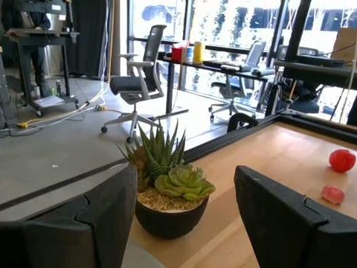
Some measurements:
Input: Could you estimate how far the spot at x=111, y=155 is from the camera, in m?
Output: 2.225 m
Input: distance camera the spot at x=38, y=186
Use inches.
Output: 67.8 in
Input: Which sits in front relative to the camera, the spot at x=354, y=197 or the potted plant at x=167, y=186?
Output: The potted plant at x=167, y=186
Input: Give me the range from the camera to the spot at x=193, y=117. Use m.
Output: 3.326 m
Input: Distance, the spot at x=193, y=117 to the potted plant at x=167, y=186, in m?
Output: 3.047 m
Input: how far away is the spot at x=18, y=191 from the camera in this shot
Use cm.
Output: 165.2 cm
